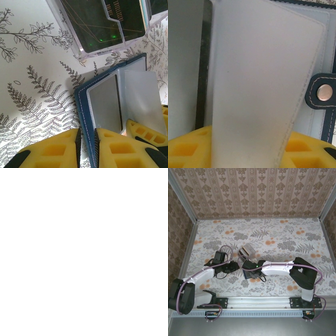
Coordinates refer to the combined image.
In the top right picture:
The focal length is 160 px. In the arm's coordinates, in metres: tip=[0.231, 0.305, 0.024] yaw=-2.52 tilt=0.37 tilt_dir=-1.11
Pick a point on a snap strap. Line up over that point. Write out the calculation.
Snap strap: at (334, 92)
Where the gripper would land: (239, 131)
Error right in the picture ≈ 0.054 m
Error up in the picture ≈ 0.023 m
Picture right, in the arm's axes = (cos(yaw), sin(yaw)) = (cos(-2.52), sin(-2.52)) = (-0.813, -0.582)
Picture up, in the arm's axes = (-sin(yaw), cos(yaw)) = (0.582, -0.813)
Move = error right * picture right + error up * picture up = 0.054 * (-0.813, -0.582) + 0.023 * (0.582, -0.813) = (-0.031, -0.050) m
Target = tip + move = (0.231, 0.305) + (-0.031, -0.050) = (0.200, 0.255) m
Distance to move = sqrt((-0.031)^2 + (-0.050)^2) = 0.059 m
Already lined up (within 0.02 m)? 0.059 >= 0.02, so no
